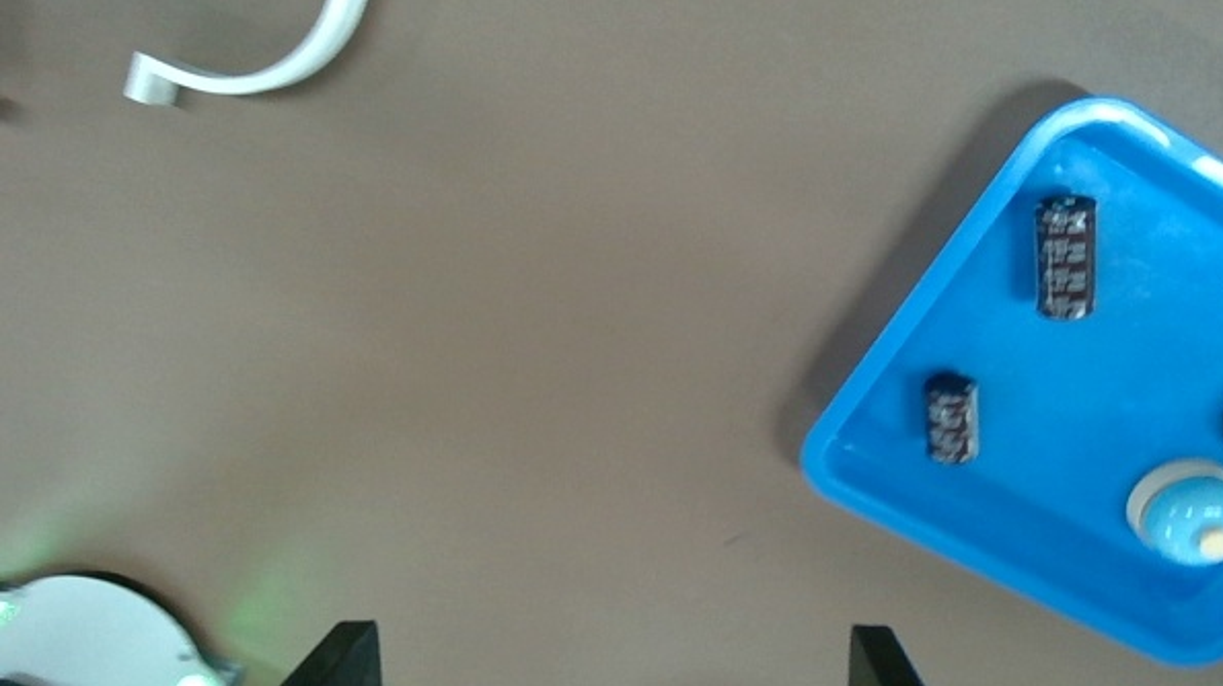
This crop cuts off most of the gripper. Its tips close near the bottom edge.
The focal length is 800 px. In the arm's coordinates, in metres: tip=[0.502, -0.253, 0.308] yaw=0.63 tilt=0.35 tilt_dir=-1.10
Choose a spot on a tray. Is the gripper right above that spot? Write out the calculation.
Tray: at (925, 532)
Spot straight below the gripper: (675, 241)
Gap right in the picture ≈ 0.155 m
Gap up in the picture ≈ -0.178 m
Picture right, in the arm's axes = (cos(yaw), sin(yaw)) = (cos(0.63), sin(0.63)) = (0.808, 0.589)
Picture up, in the arm's axes = (-sin(yaw), cos(yaw)) = (-0.589, 0.808)
Move = gap right × picture right + gap up × picture up = 0.155 × (0.808, 0.589) + (-0.178) × (-0.589, 0.808) = (0.230, -0.053) m
Goal = tip + move = (0.502, -0.253) + (0.230, -0.053) = (0.732, -0.306) m
Distance to move = √(0.230² + (-0.053)²) = 0.236 m
Lined up (within 0.02 m)? 0.236 ≥ 0.02, so no
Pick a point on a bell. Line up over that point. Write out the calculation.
Bell: at (1193, 514)
Spot straight below the gripper: (675, 241)
Gap right in the picture ≈ 0.306 m
Gap up in the picture ≈ -0.154 m
Picture right, in the arm's axes = (cos(yaw), sin(yaw)) = (cos(0.63), sin(0.63)) = (0.808, 0.589)
Picture up, in the arm's axes = (-sin(yaw), cos(yaw)) = (-0.589, 0.808)
Move = gap right × picture right + gap up × picture up = 0.306 × (0.808, 0.589) + (-0.154) × (-0.589, 0.808) = (0.338, 0.056) m
Goal = tip + move = (0.502, -0.253) + (0.338, 0.056) = (0.840, -0.197) m
Distance to move = √(0.338² + 0.056²) = 0.343 m
Lined up to begin with (within 0.02 m)? 0.343 ≥ 0.02, so no
